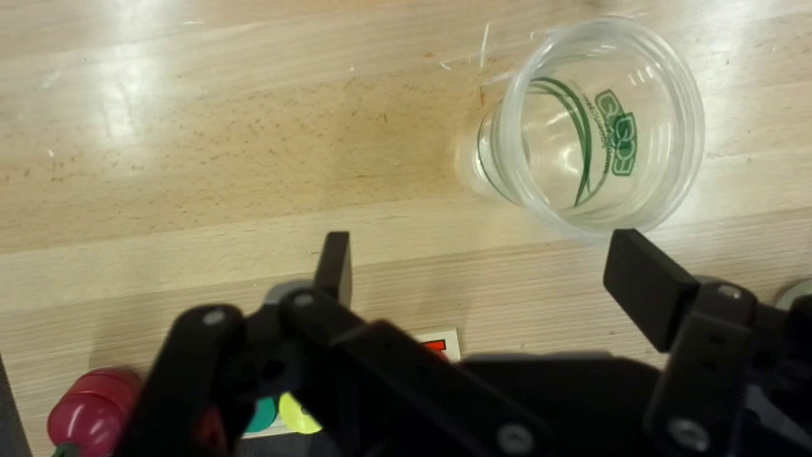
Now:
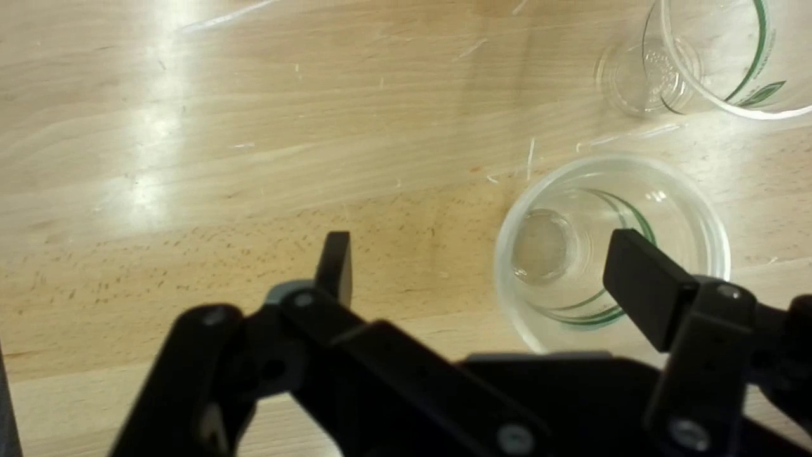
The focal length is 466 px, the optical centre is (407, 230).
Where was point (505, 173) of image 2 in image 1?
[459, 60]
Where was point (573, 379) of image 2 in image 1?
on the gripper
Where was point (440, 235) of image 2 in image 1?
[392, 122]
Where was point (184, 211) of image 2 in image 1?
[134, 90]
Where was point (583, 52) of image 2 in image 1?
out of view
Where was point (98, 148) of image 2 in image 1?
[41, 20]
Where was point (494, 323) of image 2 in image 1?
[442, 210]
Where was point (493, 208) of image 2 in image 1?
[445, 95]
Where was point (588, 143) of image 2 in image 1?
[543, 30]
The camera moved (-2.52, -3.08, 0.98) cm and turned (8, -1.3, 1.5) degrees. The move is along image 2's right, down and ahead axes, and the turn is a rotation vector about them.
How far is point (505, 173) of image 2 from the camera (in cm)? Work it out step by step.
Match in image 1: (459, 60)
Lens distortion: small
Without the rotation = (459, 60) rotated by (-8, 1.3, -1.5) degrees = (464, 129)
Disparity in y = 129 − 173 = -44 px
Pixels from centre = 129 − 230 = -101 px
Depth = (focal length × move down − pixels from centre × move ahead) ÷ disparity = (466 × (-3.08) − (-101) × 0.98) ÷ (-44) = (-1435.28 − (-98.98)) ÷ (-44) = -1336.3 ÷ (-44) = 30.4 cm
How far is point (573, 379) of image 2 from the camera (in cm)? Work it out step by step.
Match in image 1: it moves with the camera, so can't triangulate
Estimated depth ≈ 8.8 cm
